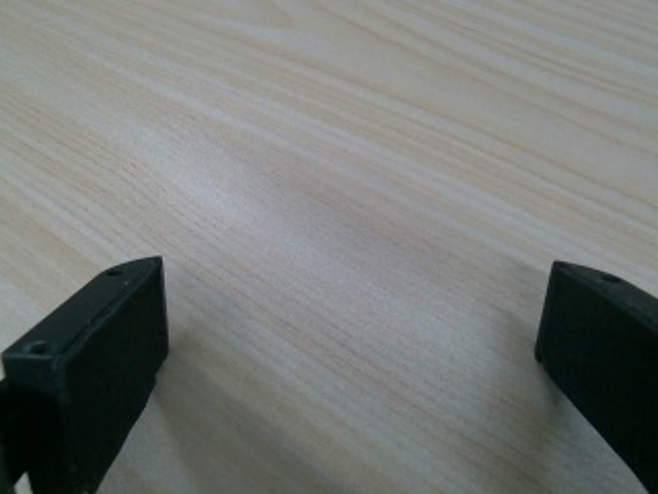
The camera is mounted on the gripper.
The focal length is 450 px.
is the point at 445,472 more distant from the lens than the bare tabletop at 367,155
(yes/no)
no
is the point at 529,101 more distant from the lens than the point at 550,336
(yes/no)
yes
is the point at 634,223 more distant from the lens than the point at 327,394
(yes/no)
yes
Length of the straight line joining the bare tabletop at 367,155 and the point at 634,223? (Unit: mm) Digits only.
74
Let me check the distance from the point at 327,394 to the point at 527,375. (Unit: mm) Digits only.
46
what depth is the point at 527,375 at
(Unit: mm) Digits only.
103
